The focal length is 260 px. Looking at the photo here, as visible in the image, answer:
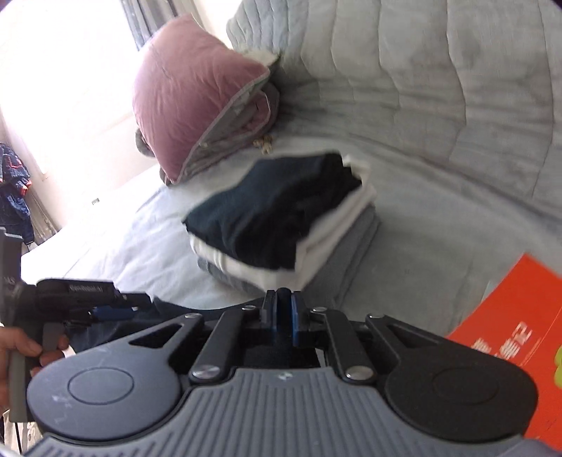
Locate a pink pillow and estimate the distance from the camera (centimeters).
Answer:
[189,105], 55.6 centimeters

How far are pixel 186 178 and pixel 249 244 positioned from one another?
2.255ft

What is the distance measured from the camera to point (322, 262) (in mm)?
257

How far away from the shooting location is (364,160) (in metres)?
0.440

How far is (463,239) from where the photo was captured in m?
0.240

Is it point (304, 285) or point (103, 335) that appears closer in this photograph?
point (304, 285)

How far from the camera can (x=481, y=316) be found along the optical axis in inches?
6.68

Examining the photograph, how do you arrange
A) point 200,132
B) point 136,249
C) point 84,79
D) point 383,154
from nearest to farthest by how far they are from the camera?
point 383,154
point 136,249
point 200,132
point 84,79

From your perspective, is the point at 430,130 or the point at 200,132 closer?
the point at 430,130

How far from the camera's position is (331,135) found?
0.586 meters

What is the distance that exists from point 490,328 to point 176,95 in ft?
2.413

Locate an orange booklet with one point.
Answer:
(509,316)

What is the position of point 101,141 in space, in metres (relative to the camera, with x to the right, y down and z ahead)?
(-1.694, -0.855, 1.888)

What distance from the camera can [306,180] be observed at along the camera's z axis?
24.3cm

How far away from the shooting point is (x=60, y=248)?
0.883m

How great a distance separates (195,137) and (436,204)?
0.568m

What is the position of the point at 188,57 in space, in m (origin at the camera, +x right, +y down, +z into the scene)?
(-0.253, -0.468, 0.547)

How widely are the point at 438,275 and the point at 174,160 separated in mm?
664

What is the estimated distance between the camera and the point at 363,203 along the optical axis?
11.34 inches
